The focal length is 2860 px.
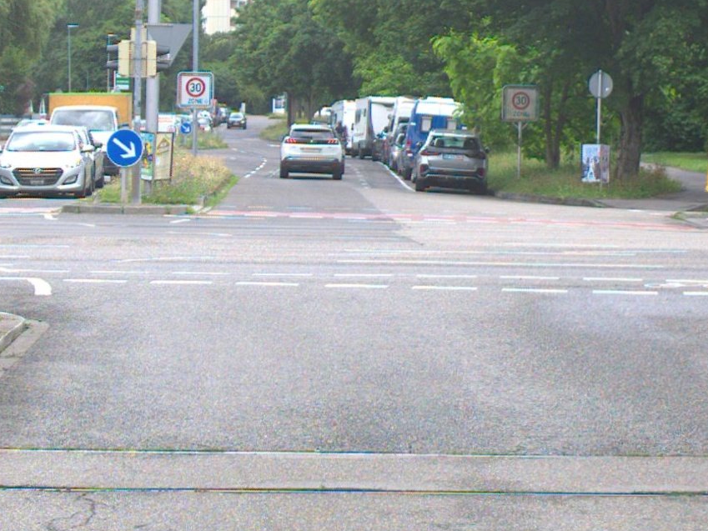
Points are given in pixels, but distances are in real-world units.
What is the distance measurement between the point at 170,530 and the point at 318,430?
10.8ft

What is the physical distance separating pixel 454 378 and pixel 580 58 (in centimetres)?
5669

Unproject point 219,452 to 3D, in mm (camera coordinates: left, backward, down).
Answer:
(634, -13488, 876)

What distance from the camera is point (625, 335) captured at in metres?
18.5

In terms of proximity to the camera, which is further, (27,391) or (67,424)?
(27,391)

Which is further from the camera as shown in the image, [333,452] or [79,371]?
[79,371]

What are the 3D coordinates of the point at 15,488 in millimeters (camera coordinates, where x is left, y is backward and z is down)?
(1393, -11760, 916)

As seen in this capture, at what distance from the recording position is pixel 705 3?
6558 cm

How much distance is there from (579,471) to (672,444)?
3.27ft

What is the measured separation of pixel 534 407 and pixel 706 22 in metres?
50.6

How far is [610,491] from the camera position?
12.2 m

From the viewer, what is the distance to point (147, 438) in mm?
13648

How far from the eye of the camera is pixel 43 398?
1503 centimetres

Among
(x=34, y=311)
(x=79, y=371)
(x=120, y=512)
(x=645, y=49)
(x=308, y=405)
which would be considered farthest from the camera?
(x=645, y=49)

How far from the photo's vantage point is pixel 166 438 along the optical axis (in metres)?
13.7

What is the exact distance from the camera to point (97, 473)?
12.5 metres

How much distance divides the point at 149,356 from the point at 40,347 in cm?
88

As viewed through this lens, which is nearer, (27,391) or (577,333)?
(27,391)

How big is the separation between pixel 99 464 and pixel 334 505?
62.9 inches

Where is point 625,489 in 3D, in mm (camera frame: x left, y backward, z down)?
(-1153, -12264, 948)

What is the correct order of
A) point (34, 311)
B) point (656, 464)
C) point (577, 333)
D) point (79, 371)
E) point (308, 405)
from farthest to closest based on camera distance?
point (34, 311) > point (577, 333) > point (79, 371) > point (308, 405) > point (656, 464)

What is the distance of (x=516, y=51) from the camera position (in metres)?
79.4

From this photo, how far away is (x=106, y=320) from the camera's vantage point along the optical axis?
19462mm
